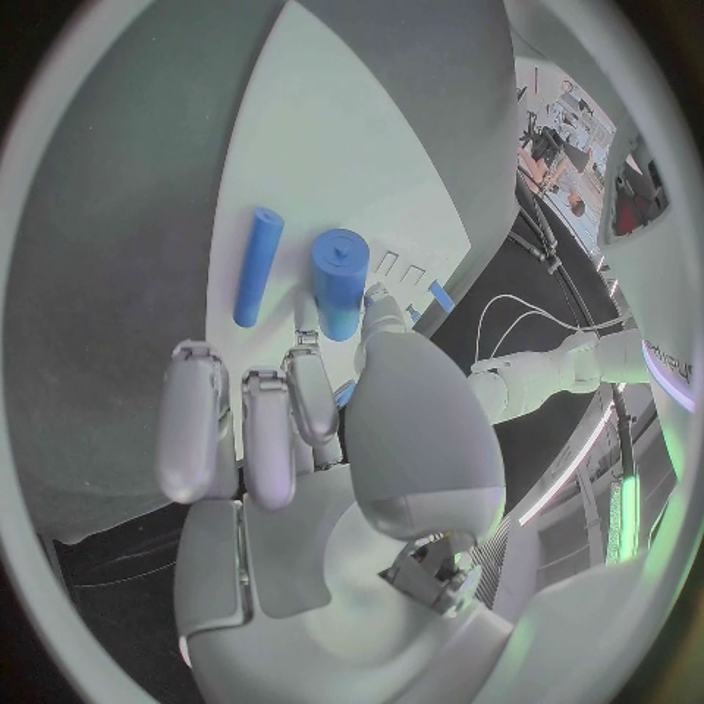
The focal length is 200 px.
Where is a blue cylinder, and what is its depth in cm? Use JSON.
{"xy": [267, 228], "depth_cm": 7.3}
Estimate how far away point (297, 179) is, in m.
0.08
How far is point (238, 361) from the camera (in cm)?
13.9
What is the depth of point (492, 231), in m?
0.35
